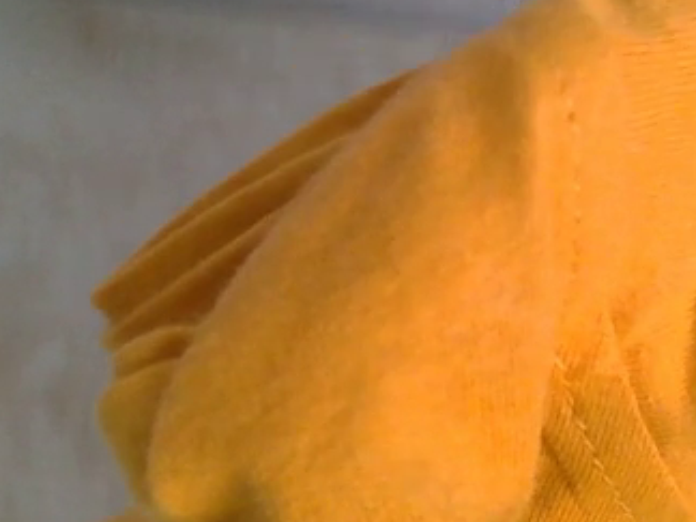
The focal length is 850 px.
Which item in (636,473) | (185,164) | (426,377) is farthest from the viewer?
(185,164)

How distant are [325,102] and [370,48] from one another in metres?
0.07

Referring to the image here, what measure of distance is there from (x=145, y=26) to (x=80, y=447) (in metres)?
0.25

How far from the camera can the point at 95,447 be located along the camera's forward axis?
34.7cm

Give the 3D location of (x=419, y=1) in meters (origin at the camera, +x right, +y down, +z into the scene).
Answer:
(0.050, -0.180, 0.580)

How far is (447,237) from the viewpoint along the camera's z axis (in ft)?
0.22

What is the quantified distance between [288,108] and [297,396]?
447mm

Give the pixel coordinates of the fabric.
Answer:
(606, 263)

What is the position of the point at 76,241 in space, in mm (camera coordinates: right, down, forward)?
(-122, -9, 394)

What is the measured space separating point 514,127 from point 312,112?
0.44 m

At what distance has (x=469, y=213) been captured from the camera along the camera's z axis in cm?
6.7

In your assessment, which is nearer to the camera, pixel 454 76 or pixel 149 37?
pixel 454 76

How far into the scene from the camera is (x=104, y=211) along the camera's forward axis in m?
0.41

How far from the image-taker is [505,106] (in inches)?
2.86

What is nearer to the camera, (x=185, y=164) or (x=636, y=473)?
(x=636, y=473)

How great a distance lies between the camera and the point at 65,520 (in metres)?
0.33

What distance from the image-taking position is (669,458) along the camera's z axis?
10.2 centimetres

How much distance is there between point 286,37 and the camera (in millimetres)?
529
